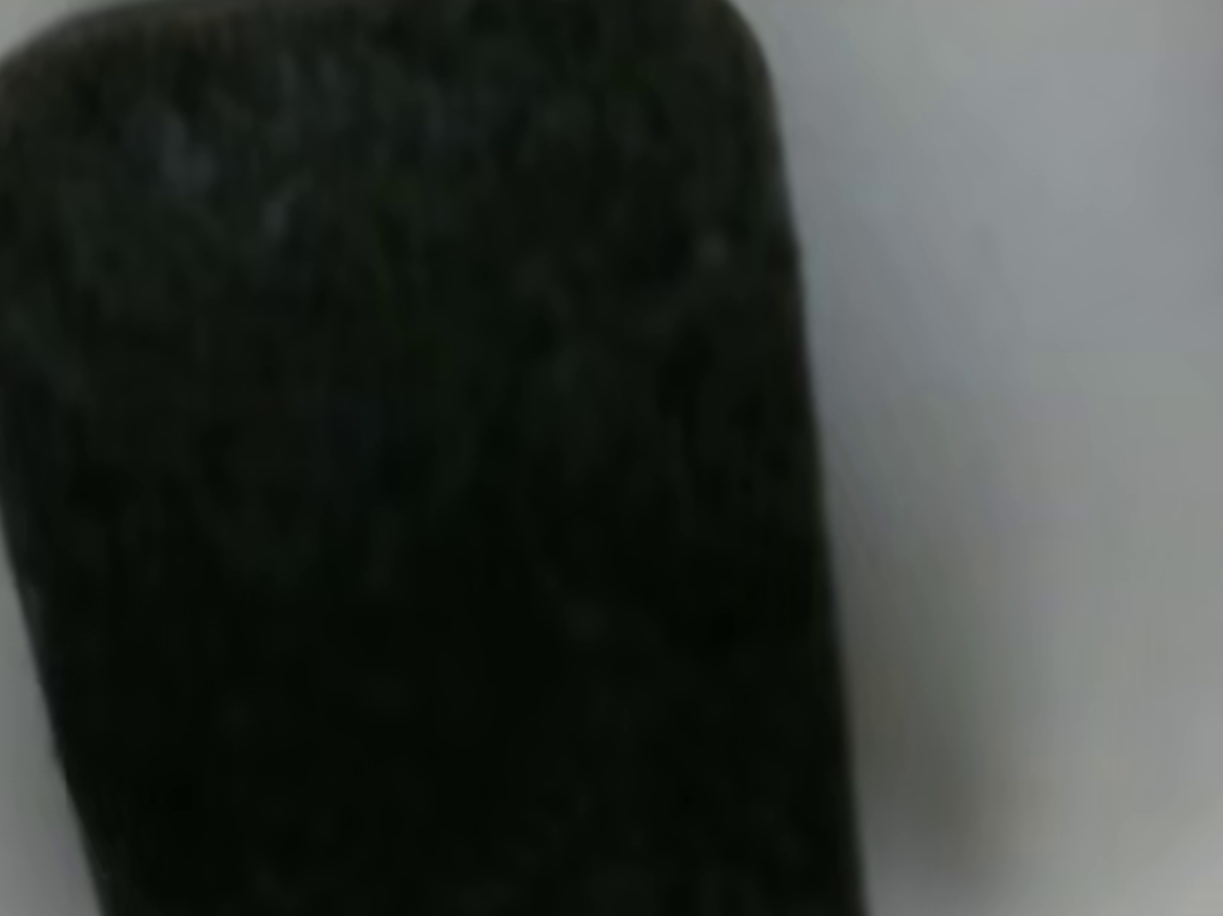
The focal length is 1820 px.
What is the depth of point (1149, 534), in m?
0.14
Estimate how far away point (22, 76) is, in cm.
11.3
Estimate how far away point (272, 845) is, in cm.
12.3
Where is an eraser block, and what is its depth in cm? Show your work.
Pixel: (423, 604)
Endpoints: (42, 677), (829, 589)
Apparent size = sqrt((829 - 42)^2 + (677 - 589)^2) = 792 px
True size: about 5.3 cm
Depth = focal length * true size / apparent size = 1820 * 5.3 / 792 = 12.2 cm
